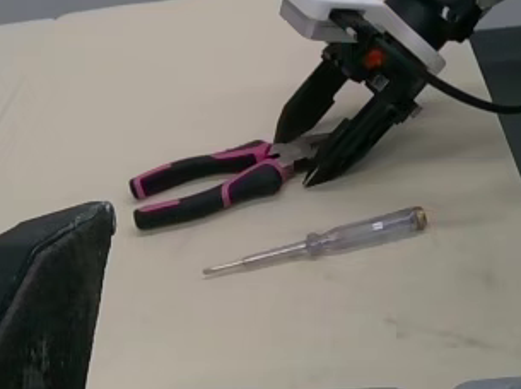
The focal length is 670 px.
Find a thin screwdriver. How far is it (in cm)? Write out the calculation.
Position in the image: (373, 232)
Endpoints: (206, 275), (426, 217)
Apparent size = √((426 − 206)² + (275 − 217)²) = 228 px
Real size ≈ 13.0 cm
Depth = focal length × real size / apparent size = 670 × 13.0 / 228 = 38.2 cm
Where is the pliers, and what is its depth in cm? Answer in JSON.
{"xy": [262, 164], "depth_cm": 43.2}
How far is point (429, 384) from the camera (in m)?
0.314
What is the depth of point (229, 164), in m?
0.451
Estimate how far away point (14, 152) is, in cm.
51.6
